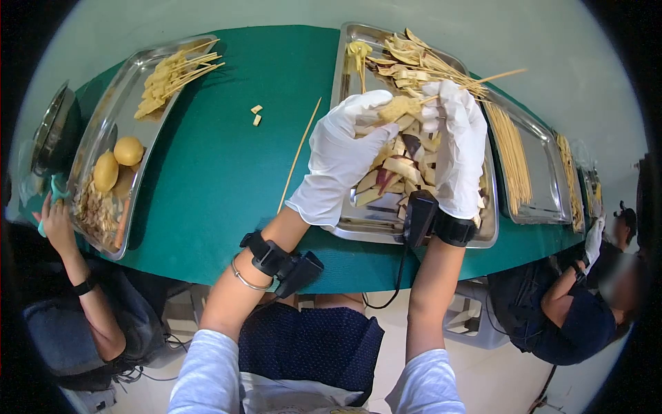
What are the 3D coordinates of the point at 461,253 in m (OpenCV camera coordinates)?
(0.178, 0.062, 0.244)

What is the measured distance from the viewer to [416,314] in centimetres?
27.7

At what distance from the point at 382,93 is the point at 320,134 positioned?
8.2 cm

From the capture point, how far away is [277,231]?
0.231 meters

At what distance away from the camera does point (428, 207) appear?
22.7 centimetres

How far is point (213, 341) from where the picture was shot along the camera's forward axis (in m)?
0.186

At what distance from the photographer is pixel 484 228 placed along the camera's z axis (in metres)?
0.336

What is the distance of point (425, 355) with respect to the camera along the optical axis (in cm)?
22.0

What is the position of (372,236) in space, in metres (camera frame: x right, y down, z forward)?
(0.056, 0.039, 0.278)

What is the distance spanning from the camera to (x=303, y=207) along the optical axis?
0.734 feet

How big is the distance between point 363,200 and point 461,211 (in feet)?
0.493

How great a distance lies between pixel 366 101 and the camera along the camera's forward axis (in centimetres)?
19.5

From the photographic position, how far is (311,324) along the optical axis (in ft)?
1.397

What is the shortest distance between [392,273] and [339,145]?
0.723 feet

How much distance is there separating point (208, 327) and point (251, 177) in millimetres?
225

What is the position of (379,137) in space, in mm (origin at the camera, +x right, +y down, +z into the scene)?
(53, -74, 216)
